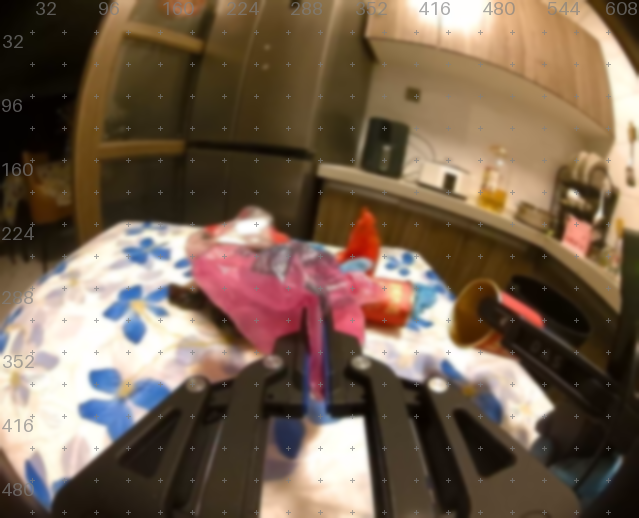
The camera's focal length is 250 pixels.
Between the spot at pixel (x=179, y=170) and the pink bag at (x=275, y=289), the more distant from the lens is the spot at pixel (x=179, y=170).
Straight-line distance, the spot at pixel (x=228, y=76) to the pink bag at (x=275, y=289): 45.6 in.
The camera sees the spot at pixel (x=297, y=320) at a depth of 4.6 in.
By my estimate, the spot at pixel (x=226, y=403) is 2.5 in from the camera.
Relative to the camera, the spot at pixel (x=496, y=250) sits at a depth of 30.7 in.
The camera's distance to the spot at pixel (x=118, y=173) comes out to 31.1 in.
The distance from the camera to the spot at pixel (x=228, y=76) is 32.4 in.
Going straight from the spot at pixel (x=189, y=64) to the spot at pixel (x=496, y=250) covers 67.9 in.
